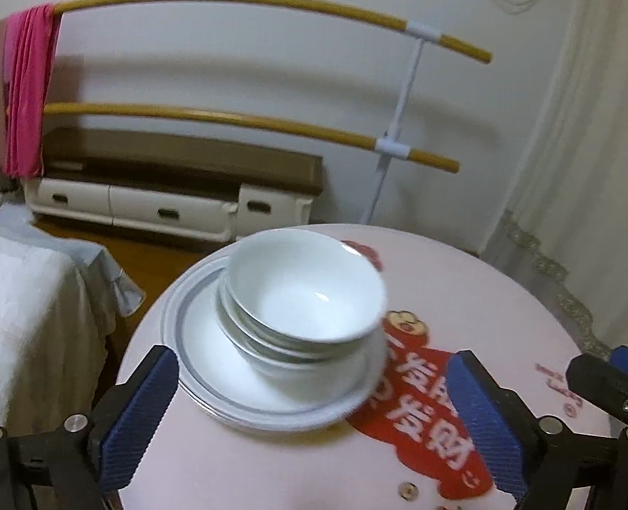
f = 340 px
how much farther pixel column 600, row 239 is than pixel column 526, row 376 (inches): 20.8
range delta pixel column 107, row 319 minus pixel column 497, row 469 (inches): 26.7
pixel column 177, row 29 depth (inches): 48.0
